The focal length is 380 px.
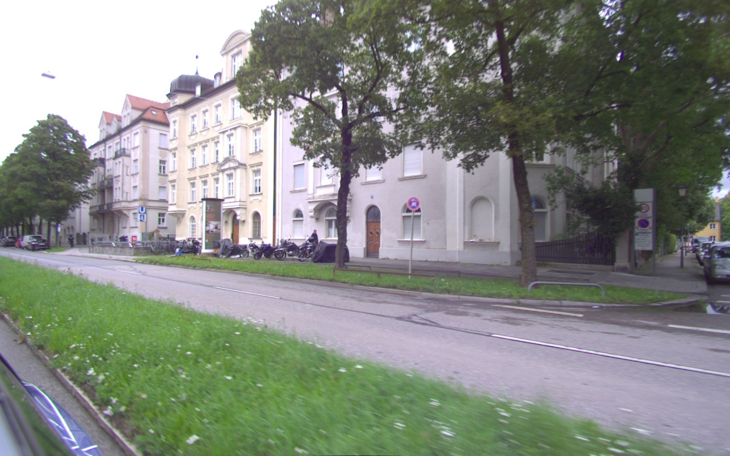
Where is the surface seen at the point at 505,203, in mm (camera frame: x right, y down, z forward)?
(7137, -1114, 18587)

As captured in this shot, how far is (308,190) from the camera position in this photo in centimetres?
2870

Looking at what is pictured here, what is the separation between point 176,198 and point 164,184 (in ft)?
43.1

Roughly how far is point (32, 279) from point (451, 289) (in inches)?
422

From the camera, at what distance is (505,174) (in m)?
18.6

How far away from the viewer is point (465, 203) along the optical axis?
786 inches

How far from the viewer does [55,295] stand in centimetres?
672

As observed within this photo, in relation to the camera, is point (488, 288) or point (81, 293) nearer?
point (81, 293)

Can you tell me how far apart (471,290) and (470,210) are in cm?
1058

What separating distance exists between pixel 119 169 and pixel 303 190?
39.7 metres

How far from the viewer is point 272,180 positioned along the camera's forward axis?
31544 millimetres

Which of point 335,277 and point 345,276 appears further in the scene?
point 345,276

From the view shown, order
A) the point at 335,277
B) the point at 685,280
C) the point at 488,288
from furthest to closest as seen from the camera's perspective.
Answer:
the point at 685,280
the point at 335,277
the point at 488,288

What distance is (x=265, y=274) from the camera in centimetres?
1540

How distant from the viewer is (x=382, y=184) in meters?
23.9

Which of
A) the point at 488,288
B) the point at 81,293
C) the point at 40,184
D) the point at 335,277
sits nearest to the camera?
the point at 81,293

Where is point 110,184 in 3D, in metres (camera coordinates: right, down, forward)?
(-37.39, -6.13, 57.02)

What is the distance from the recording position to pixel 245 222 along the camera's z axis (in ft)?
112

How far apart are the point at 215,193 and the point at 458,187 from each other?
26.8m

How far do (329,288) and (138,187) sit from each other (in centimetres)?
4959

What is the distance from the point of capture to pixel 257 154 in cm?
3307

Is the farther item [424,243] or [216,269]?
[424,243]

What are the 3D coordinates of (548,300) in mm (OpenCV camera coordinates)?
(4479, 1700, 9008)
